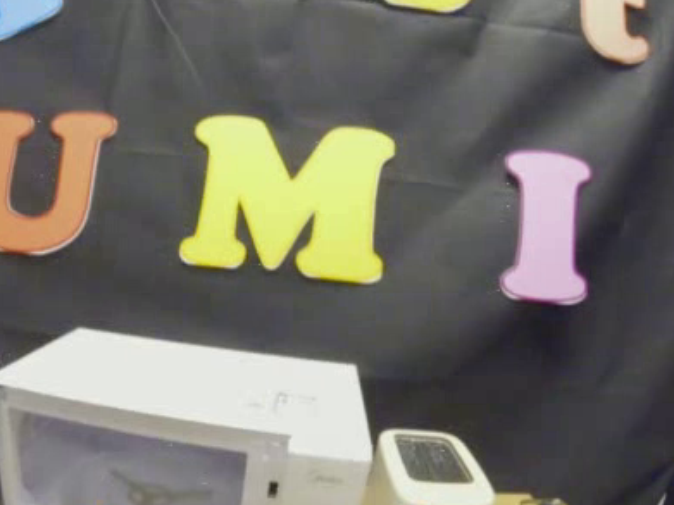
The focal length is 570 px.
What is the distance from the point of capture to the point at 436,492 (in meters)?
0.560

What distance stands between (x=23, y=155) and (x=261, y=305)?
1.851 ft

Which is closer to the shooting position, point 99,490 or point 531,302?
point 99,490

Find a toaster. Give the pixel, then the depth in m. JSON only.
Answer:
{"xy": [423, 483], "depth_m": 0.580}

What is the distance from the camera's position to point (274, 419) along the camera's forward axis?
521mm

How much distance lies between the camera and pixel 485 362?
95.9cm

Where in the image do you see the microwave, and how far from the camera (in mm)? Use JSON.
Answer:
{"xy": [238, 447], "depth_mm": 487}

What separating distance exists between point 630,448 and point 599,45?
0.914 meters

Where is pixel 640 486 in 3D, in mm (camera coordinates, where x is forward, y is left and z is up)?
(953, -683, -530)

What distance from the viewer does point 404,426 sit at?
3.138ft

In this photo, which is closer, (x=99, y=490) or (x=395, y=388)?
(x=99, y=490)

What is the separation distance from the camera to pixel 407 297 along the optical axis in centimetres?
96.6

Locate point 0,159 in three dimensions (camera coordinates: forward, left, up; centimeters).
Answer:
(89.8, 63.0, 22.5)

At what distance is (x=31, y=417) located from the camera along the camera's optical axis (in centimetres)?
52.3

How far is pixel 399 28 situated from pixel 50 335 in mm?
934

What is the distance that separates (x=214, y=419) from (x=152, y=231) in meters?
0.551

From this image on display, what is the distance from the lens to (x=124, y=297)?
36.90 inches

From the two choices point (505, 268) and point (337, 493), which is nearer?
point (337, 493)

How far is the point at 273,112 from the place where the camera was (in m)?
0.977
